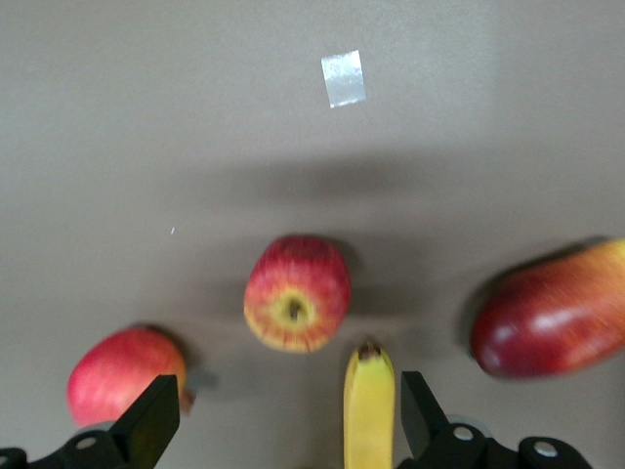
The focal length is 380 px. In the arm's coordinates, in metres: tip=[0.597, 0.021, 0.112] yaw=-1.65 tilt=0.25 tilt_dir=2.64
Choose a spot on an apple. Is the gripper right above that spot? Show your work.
Apple: pixel (296, 306)
Where the gripper would land: (309, 310)
Gap right in the picture ~ -0.007 m
Gap up in the picture ~ 0.002 m
Picture right, in the arm's axes = (cos(yaw), sin(yaw)) = (cos(-1.65), sin(-1.65)) = (-0.079, -0.997)
Picture up, in the arm's axes = (-sin(yaw), cos(yaw)) = (0.997, -0.079)
Move = gap right * picture right + gap up * picture up = -0.007 * (-0.079, -0.997) + 0.002 * (0.997, -0.079) = (0.003, 0.007) m
New position = tip + move = (0.597, 0.021) + (0.003, 0.007) = (0.600, 0.028) m
Length of the move = sqrt(0.003**2 + 0.007**2) = 0.008 m
Lined up (within 0.02 m)? 0.008 < 0.02, so yes
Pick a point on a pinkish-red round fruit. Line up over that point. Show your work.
Pinkish-red round fruit: pixel (121, 376)
Where the gripper would land: (309, 310)
Gap right in the picture ~ -0.130 m
Gap up in the picture ~ -0.057 m
Picture right, in the arm's axes = (cos(yaw), sin(yaw)) = (cos(-1.65), sin(-1.65)) = (-0.079, -0.997)
Picture up, in the arm's axes = (-sin(yaw), cos(yaw)) = (0.997, -0.079)
Move = gap right * picture right + gap up * picture up = -0.130 * (-0.079, -0.997) + (-0.057) * (0.997, -0.079) = (-0.047, 0.134) m
New position = tip + move = (0.597, 0.021) + (-0.047, 0.134) = (0.550, 0.155) m
Length of the move = sqrt((-0.047)**2 + 0.134**2) = 0.142 m
Already lined up (within 0.02 m)? 0.142 >= 0.02, so no
